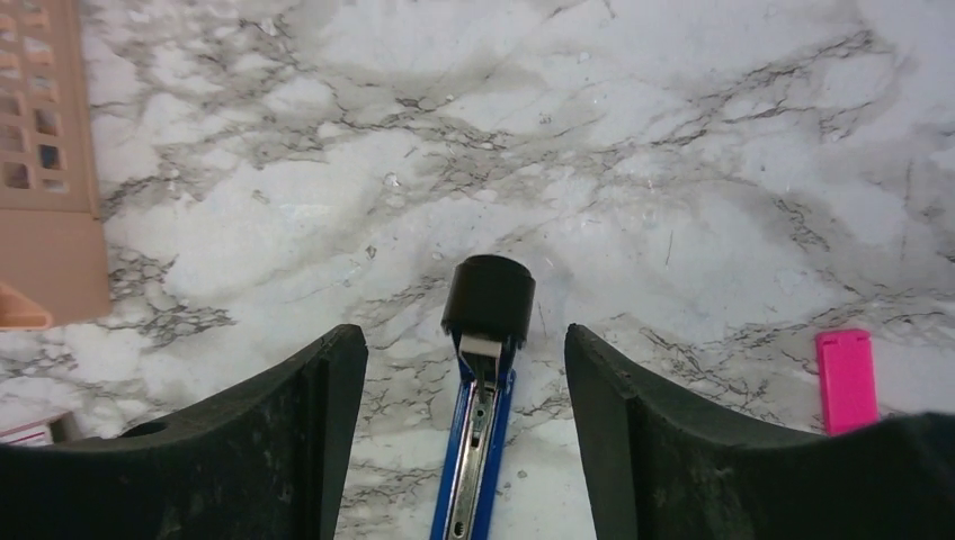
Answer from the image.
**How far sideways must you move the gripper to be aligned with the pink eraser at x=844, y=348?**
Roughly 8.2in to the right for the pink eraser at x=844, y=348.

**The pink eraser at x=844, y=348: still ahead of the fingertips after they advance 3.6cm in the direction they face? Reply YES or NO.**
YES

